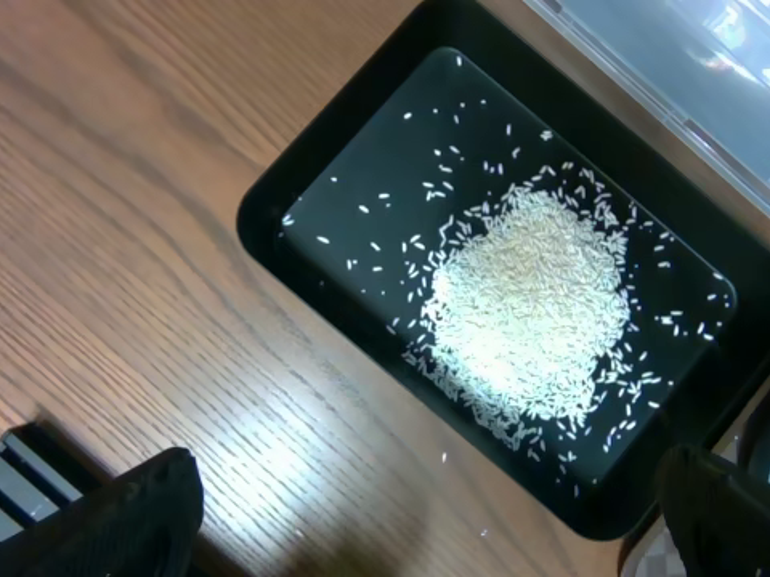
Can you confirm the black tray at (449, 56) lies to the right of the end effector?
Answer: Yes.
How far in front of the end effector tip, along its axis, is the black tray at (449, 56) in inches?
Answer: 11.1 in.
